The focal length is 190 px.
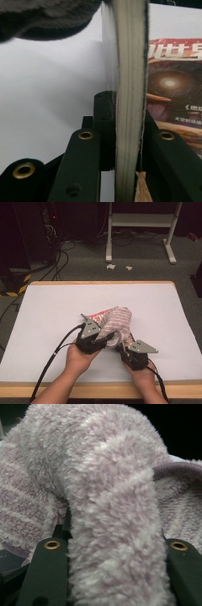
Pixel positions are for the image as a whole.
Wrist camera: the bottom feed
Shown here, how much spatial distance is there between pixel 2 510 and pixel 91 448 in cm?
8.8

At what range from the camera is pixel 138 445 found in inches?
3.07

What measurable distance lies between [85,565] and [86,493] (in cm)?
2.5

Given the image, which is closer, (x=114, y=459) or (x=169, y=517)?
(x=114, y=459)

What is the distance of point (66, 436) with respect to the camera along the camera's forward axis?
0.084 meters

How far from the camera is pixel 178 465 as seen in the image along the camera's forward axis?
0.091 meters

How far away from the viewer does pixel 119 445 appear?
7.5 centimetres

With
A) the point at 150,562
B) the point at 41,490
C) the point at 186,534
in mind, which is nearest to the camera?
the point at 150,562

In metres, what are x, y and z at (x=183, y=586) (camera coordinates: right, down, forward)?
(0.023, 0.023, 0.057)

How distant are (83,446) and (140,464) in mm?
23

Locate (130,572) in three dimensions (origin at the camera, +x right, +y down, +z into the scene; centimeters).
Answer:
(0.8, 2.0, 5.8)

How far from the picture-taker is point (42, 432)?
0.095 m

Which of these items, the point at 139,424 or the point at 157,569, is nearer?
the point at 157,569

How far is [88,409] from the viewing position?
0.087 metres

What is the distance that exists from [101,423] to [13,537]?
0.095 meters

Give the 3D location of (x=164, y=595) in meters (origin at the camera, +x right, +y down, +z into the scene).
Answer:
(0.019, 0.028, 0.061)

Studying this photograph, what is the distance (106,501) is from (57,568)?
0.091ft

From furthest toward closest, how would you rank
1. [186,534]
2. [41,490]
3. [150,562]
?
1. [41,490]
2. [186,534]
3. [150,562]

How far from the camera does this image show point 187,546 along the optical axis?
0.257ft

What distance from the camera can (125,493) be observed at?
0.067 m

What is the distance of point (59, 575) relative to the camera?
6.0 cm

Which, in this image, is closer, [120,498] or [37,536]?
[120,498]
